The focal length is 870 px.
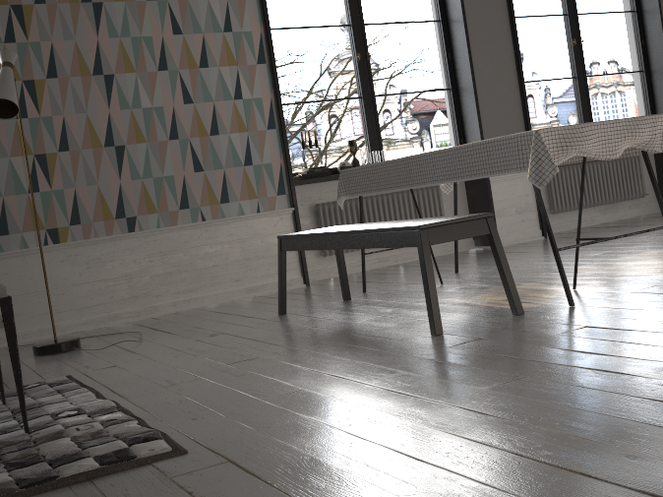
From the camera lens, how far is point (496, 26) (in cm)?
737

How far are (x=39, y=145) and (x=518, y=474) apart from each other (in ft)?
15.3

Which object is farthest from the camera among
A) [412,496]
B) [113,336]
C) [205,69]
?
[205,69]

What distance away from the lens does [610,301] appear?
375cm

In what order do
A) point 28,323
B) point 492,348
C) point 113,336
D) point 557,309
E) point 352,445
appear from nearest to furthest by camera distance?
point 352,445, point 492,348, point 557,309, point 113,336, point 28,323

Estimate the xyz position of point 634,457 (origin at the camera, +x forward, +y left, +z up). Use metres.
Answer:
(1.80, -0.63, -0.43)

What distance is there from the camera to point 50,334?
5.71 m

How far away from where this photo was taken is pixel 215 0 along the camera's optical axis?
246 inches

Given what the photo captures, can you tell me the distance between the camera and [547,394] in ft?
7.90

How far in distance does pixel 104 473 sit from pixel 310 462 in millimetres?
569

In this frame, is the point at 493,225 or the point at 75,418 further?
the point at 493,225

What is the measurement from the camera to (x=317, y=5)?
4096cm

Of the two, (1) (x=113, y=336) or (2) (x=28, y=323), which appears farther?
(2) (x=28, y=323)

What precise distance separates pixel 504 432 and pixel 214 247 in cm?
432

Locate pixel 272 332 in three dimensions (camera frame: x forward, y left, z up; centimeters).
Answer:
(440, 29, -42)

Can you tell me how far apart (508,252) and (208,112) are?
252cm

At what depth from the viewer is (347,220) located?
695 centimetres

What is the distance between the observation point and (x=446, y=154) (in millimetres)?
4354

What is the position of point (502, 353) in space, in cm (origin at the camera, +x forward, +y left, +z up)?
(303, -59, -37)

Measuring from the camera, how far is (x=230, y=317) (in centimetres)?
531

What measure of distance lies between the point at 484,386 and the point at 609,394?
41 centimetres

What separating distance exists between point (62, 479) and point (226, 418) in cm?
58

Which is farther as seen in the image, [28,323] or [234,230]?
[234,230]
